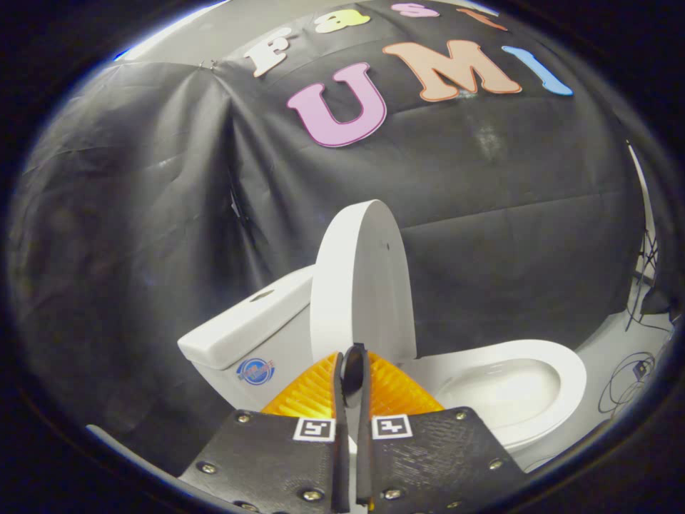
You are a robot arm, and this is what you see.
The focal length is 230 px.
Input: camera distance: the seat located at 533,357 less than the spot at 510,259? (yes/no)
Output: yes
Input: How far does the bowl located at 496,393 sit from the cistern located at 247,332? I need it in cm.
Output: 47.9 cm
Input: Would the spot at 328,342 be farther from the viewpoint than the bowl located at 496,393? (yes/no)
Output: no
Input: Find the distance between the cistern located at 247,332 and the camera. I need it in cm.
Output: 24.4 cm
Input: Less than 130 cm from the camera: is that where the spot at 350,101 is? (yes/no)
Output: yes
